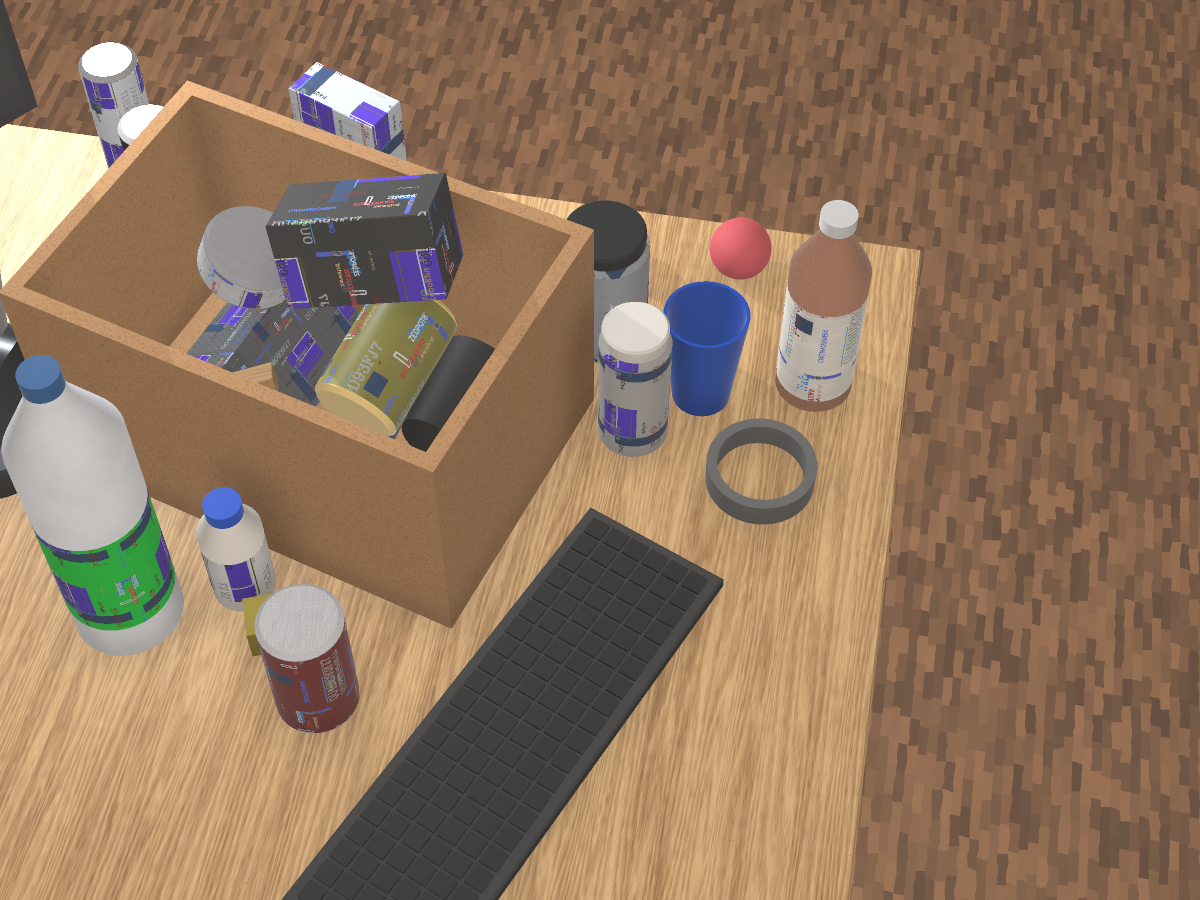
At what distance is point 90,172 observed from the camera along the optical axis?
1810 millimetres

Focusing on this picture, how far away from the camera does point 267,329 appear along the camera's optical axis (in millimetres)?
1558

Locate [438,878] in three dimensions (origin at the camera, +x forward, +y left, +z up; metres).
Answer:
(1.371, 0.118, -0.314)

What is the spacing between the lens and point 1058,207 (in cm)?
306.8

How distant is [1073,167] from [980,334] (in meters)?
0.41

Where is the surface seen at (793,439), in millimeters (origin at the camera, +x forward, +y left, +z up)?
(1598, -165, 9)

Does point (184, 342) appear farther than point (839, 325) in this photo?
Yes

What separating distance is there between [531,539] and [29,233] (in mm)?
589

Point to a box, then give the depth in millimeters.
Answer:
[366,241], 1441 millimeters

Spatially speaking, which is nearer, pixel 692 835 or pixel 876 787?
pixel 692 835

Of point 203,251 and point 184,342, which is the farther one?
point 184,342

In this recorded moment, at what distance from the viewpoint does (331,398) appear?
1.49 m

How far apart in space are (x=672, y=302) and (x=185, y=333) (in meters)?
0.45

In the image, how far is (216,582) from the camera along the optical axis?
4.904 feet

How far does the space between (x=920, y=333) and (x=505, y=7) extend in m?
1.00

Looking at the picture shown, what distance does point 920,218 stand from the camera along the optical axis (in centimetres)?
305.2

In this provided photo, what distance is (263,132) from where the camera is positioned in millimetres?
1552

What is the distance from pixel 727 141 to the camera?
315.3cm
